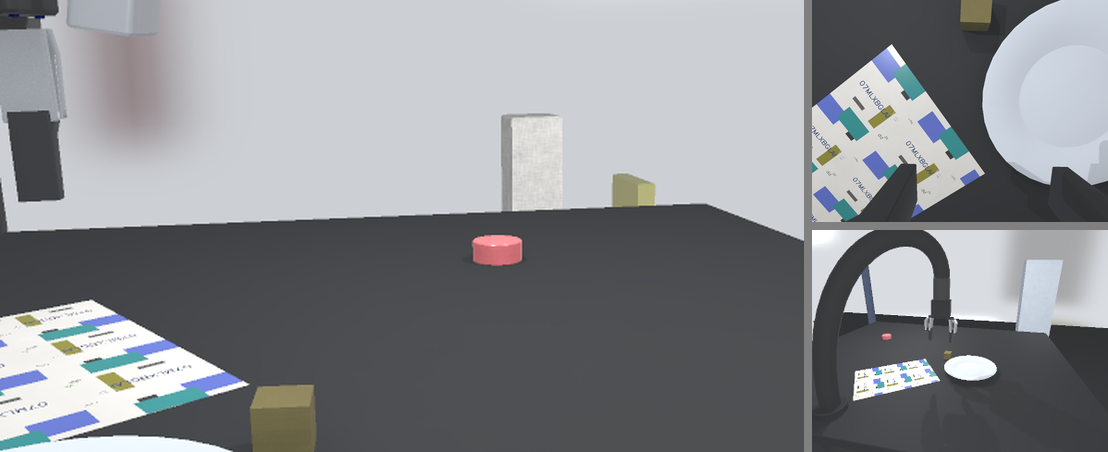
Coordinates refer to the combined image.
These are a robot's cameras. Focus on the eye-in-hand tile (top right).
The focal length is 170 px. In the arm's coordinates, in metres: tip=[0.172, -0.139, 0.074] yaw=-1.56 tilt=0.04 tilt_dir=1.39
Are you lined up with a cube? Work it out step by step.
Cube: pixel (975, 15)
Spot straight below the gripper: (974, 123)
Offset right in the image ≈ -0.004 m
Offset up in the image ≈ 0.121 m
Image right, in the arm's axes = (cos(yaw), sin(yaw)) = (cos(-1.56), sin(-1.56)) = (0.011, -1.000)
Image up, in the arm's axes = (-sin(yaw), cos(yaw)) = (1.000, 0.011)
Move = offset right * image right + offset up * image up = -0.004 * (0.011, -1.000) + 0.121 * (1.000, 0.011) = (0.121, 0.005) m
New position = tip + move = (0.172, -0.139) + (0.121, 0.005) = (0.293, -0.134) m
Distance to move = sqrt(0.121^2 + 0.005^2) = 0.121 m
Lined up (within 0.02 m)? 0.121 >= 0.02, so no
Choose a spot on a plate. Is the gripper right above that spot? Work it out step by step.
Plate: pixel (1052, 92)
Spot straight below the gripper: (974, 123)
Offset right in the image ≈ 0.095 m
Offset up in the image ≈ 0.042 m
Image right, in the arm's axes = (cos(yaw), sin(yaw)) = (cos(-1.56), sin(-1.56)) = (0.011, -1.000)
Image up, in the arm's axes = (-sin(yaw), cos(yaw)) = (1.000, 0.011)
Move = offset right * image right + offset up * image up = 0.095 * (0.011, -1.000) + 0.042 * (1.000, 0.011) = (0.043, -0.095) m
New position = tip + move = (0.172, -0.139) + (0.043, -0.095) = (0.215, -0.234) m
Distance to move = sqrt(0.043^2 + (-0.095)^2) = 0.104 m
Lined up (within 0.02 m)? 0.104 >= 0.02, so no
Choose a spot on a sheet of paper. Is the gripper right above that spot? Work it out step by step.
Sheet of paper: pixel (881, 140)
Spot straight below the gripper: (974, 123)
Offset right in the image ≈ -0.127 m
Offset up in the image ≈ -0.029 m
Image right, in the arm's axes = (cos(yaw), sin(yaw)) = (cos(-1.56), sin(-1.56)) = (0.011, -1.000)
Image up, in the arm's axes = (-sin(yaw), cos(yaw)) = (1.000, 0.011)
Move = offset right * image right + offset up * image up = -0.127 * (0.011, -1.000) + (-0.029) * (1.000, 0.011) = (-0.030, 0.127) m
New position = tip + move = (0.172, -0.139) + (-0.030, 0.127) = (0.142, -0.012) m
Distance to move = sqrt((-0.030)^2 + 0.127^2) = 0.130 m
Lined up (within 0.02 m)? 0.130 >= 0.02, so no
